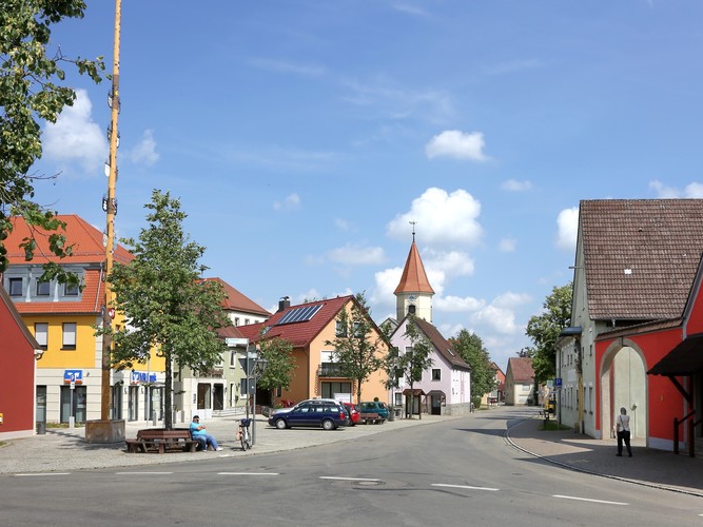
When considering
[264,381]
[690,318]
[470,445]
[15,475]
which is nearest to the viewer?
[15,475]

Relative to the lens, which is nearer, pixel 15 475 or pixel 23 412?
pixel 15 475

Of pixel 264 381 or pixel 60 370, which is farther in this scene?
pixel 264 381

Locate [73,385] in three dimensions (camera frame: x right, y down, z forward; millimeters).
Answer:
(-13750, 6028, 45481)

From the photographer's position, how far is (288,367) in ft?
219

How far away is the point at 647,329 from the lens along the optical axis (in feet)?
96.2

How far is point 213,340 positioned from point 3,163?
21.7m

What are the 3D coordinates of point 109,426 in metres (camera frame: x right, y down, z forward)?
(-8.67, 5.83, 32.84)

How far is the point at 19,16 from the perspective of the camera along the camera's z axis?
30.5 ft

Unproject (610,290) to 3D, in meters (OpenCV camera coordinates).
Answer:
(10.60, 1.10, 36.49)

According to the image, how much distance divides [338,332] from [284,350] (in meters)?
4.69

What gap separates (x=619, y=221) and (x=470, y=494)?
85.9 feet

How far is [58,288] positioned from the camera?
4761 cm

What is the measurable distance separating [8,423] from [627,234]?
86.4ft

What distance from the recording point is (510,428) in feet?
164

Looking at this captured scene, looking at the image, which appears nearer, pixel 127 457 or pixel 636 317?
pixel 127 457

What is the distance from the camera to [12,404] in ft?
116

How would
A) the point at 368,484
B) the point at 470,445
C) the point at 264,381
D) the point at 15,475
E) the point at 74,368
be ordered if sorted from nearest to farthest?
the point at 368,484, the point at 15,475, the point at 470,445, the point at 74,368, the point at 264,381

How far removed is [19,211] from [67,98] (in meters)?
1.46

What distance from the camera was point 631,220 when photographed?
129 ft

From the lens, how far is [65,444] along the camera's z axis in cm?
3254

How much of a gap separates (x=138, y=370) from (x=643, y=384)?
2711 centimetres

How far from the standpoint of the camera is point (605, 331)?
1367 inches
